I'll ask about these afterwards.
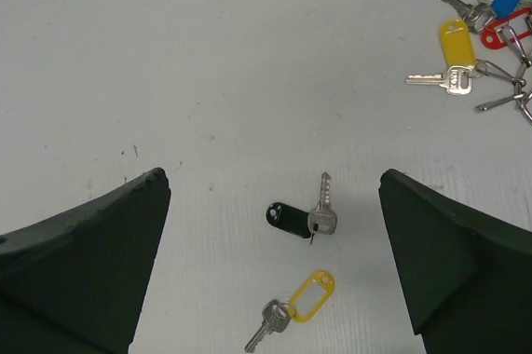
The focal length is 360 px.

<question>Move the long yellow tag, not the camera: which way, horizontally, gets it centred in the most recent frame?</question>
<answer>left</answer>
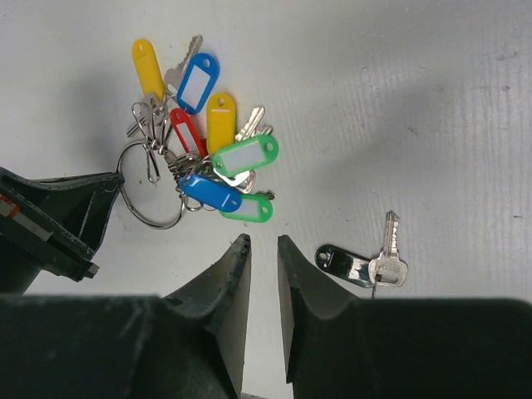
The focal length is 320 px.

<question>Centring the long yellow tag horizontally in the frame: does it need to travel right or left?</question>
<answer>right</answer>
